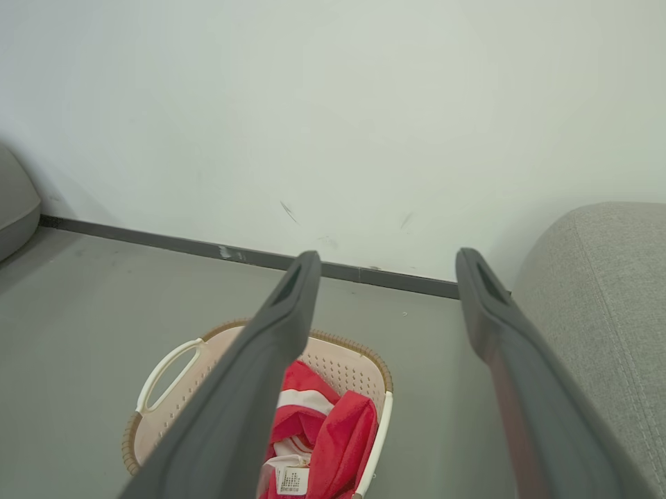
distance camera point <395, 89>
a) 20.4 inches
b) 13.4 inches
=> a)
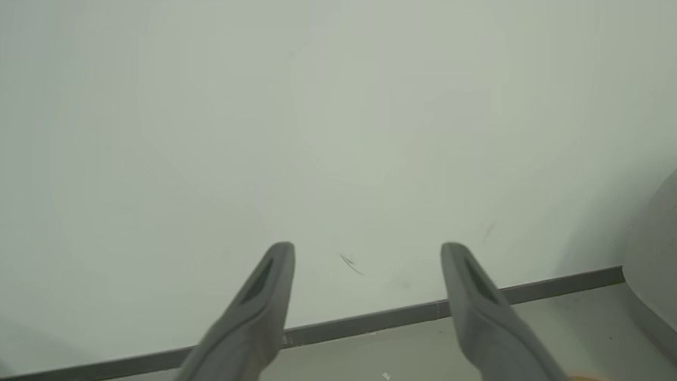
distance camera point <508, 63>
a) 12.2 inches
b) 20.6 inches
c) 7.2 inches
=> b)
